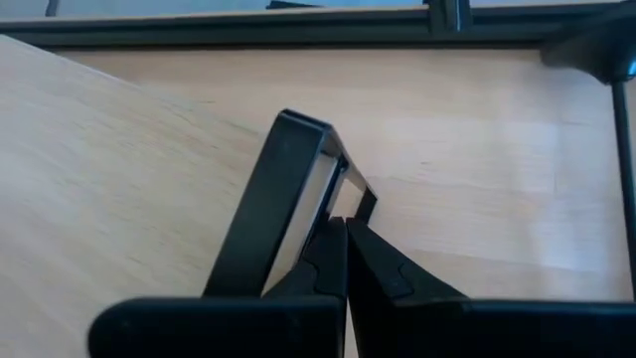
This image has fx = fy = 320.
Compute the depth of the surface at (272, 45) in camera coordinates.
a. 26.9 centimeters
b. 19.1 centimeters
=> a
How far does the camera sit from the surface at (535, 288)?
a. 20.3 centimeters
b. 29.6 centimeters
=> a
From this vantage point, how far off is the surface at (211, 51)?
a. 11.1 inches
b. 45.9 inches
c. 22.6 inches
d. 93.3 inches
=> a
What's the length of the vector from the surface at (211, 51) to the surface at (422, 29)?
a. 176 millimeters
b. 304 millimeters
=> a
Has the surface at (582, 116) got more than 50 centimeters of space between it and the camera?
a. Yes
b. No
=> b
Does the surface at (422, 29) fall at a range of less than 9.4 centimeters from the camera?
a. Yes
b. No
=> b
